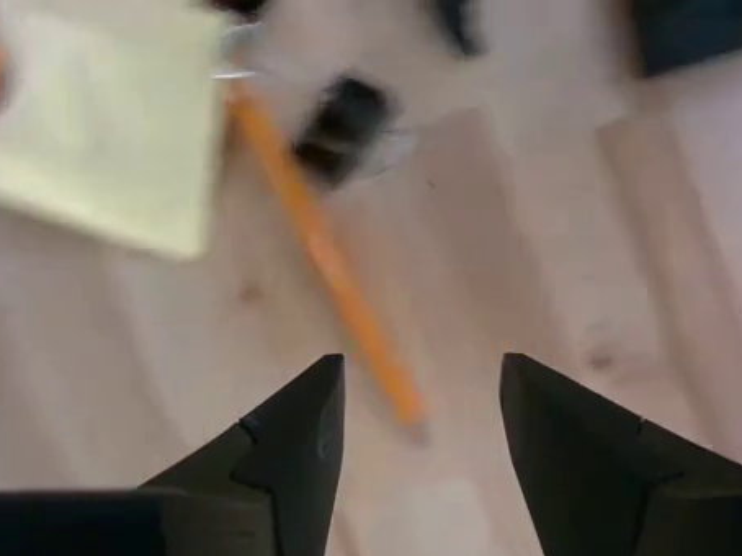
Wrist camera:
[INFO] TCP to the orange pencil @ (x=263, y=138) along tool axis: 77 millimetres
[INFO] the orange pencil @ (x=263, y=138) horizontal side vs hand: Left
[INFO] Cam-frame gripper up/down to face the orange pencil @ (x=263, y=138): Up
